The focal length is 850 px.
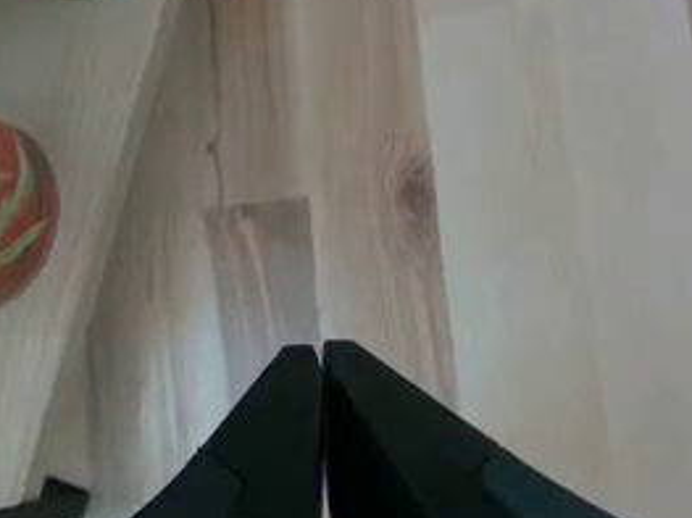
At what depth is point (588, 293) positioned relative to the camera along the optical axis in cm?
28.2

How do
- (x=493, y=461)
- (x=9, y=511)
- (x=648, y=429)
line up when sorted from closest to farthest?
(x=493, y=461) → (x=9, y=511) → (x=648, y=429)

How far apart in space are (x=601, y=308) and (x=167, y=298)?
14.5 cm

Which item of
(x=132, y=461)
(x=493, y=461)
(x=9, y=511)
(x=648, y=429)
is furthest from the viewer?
(x=132, y=461)

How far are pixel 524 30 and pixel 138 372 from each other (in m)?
0.179

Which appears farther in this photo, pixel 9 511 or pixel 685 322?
pixel 685 322

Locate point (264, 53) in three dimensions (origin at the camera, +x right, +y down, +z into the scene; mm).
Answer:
(-31, -76, 312)

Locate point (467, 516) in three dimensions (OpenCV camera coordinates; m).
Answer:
(0.009, 0.019, 0.065)

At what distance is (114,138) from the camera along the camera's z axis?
26.6 cm

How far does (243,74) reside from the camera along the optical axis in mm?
312

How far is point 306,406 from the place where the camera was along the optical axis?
0.085 meters

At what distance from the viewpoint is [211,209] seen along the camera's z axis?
1.001ft

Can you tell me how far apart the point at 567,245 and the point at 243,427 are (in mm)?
222

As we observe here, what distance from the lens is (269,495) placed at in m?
0.066

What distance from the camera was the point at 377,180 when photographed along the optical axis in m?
0.298

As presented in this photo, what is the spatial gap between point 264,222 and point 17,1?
0.379 feet

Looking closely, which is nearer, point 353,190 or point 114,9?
point 114,9

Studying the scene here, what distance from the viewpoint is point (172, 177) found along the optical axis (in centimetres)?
31.0

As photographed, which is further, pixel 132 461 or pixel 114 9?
pixel 132 461

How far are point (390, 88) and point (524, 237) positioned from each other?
6.9cm

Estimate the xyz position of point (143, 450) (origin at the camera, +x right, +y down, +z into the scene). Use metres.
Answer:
(-0.071, 0.067, 0.294)

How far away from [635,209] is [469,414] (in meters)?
0.084

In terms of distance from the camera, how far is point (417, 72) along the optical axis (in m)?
0.302
